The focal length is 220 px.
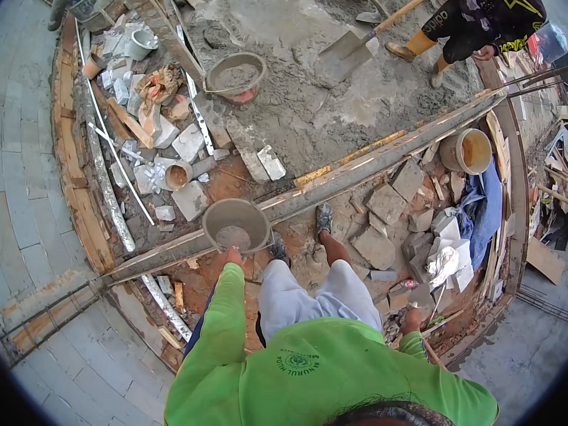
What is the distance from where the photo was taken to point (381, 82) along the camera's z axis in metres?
1.212

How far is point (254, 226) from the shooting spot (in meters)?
0.886

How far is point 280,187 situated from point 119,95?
4.543 ft

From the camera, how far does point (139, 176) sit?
1.254 meters

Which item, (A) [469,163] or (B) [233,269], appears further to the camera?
(A) [469,163]

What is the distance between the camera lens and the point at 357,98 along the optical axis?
4.030 ft

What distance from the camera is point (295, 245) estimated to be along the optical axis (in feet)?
4.449

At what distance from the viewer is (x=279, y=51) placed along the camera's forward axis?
3.702ft

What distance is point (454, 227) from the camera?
120.5 cm

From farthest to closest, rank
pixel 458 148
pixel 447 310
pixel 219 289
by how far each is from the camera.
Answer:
pixel 447 310 > pixel 458 148 > pixel 219 289

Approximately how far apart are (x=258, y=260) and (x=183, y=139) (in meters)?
0.886

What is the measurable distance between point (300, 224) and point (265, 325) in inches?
30.26

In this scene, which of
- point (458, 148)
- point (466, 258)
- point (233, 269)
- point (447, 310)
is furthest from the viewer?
point (447, 310)

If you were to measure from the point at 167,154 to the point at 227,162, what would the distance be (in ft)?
1.466

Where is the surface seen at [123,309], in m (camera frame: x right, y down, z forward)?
(-1.082, 0.720, 1.087)

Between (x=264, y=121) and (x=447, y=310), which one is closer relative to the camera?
(x=264, y=121)

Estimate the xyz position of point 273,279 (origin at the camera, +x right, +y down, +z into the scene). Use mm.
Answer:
(-36, 235, 749)

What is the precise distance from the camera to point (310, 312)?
0.620 meters

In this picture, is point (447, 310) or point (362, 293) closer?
point (362, 293)

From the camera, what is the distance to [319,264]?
1.355 metres

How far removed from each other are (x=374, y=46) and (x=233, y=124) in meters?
1.206

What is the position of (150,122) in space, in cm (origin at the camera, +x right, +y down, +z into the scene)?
(-83.6, -52.5, 107.9)

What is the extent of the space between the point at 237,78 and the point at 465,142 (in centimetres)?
168.7
